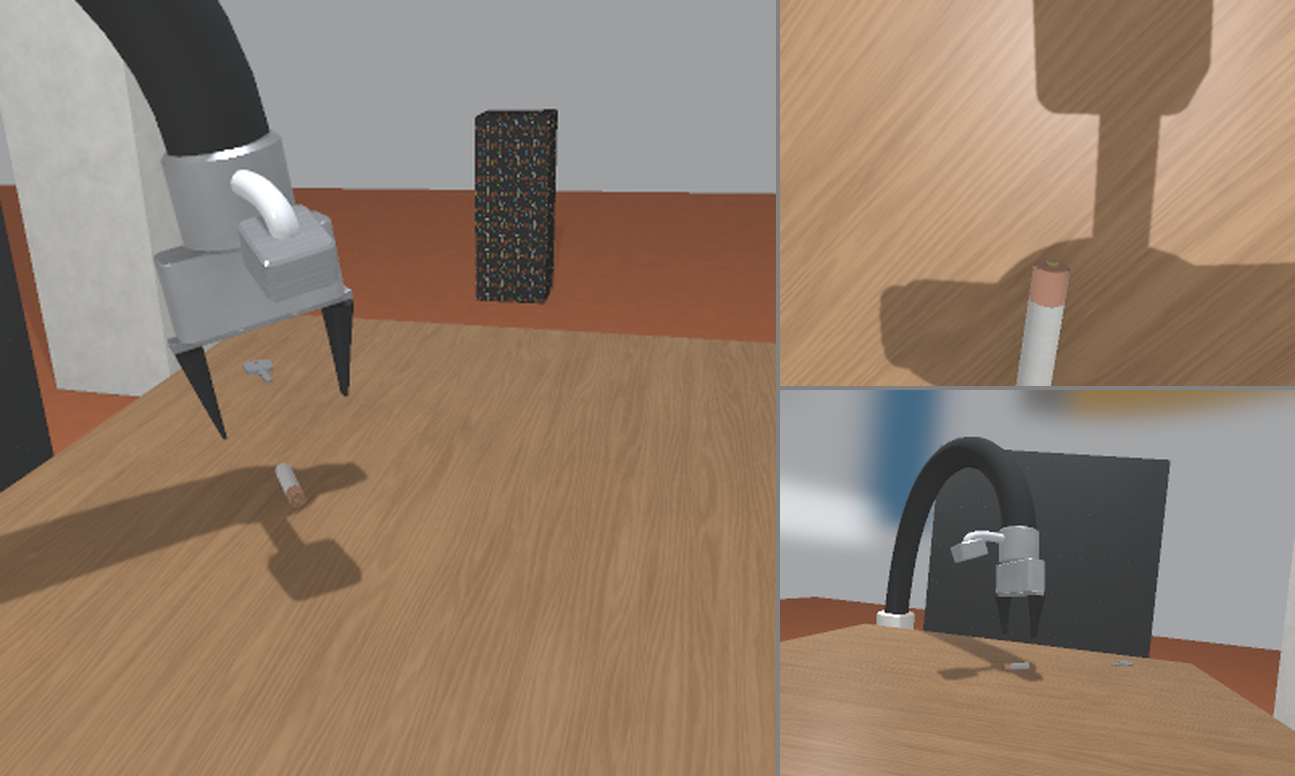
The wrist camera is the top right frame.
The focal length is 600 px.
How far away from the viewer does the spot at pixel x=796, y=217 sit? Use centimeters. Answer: Around 18.1 centimeters.
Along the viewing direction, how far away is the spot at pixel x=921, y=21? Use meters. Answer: Around 0.163 meters.
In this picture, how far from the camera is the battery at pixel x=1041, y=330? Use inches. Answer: Around 6.7 inches.
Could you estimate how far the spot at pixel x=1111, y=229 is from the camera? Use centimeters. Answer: Around 17.2 centimeters.
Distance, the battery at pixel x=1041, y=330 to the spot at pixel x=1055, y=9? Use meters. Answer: Around 0.087 meters.
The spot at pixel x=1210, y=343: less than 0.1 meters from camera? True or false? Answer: False.
